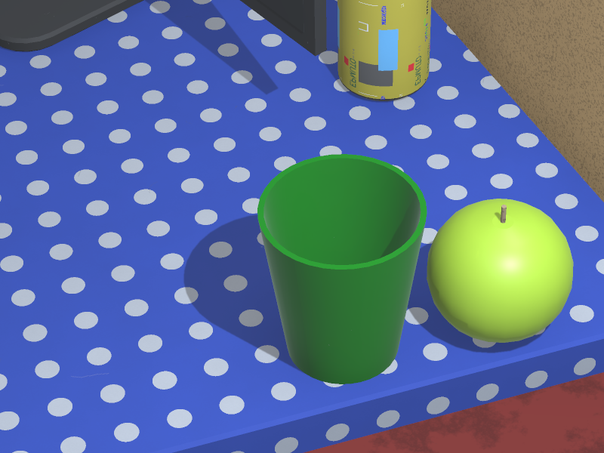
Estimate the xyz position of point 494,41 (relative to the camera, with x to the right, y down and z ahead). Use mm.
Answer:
(111, -106, 1206)

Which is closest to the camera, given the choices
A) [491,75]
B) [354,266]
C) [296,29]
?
[354,266]

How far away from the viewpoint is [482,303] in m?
1.027

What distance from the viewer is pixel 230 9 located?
127.5 centimetres

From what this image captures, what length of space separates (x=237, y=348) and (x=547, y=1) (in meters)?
0.254

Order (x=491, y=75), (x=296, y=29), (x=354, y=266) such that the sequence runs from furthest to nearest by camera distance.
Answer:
1. (x=491, y=75)
2. (x=296, y=29)
3. (x=354, y=266)

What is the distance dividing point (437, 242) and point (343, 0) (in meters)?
0.188

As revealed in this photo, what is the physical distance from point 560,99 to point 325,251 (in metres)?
0.176

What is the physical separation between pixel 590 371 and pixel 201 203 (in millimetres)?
231

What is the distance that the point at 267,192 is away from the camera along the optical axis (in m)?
1.017

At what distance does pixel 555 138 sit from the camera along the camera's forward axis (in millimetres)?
1173

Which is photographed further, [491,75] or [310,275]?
[491,75]

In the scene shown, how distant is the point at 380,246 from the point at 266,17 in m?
0.164

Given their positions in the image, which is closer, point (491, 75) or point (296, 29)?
point (296, 29)

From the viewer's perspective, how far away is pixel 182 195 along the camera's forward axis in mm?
1153

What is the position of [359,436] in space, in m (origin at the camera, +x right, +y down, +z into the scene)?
(0.029, 0.106, 1.060)

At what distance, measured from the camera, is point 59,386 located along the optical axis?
105.2 cm

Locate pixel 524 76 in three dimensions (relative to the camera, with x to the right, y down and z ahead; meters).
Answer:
(0.126, -0.085, 1.185)

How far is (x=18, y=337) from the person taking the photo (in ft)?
3.535

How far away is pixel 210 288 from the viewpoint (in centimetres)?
110.0

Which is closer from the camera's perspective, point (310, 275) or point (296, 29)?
point (310, 275)

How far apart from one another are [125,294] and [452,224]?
179mm

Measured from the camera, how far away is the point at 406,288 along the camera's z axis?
1.017 metres
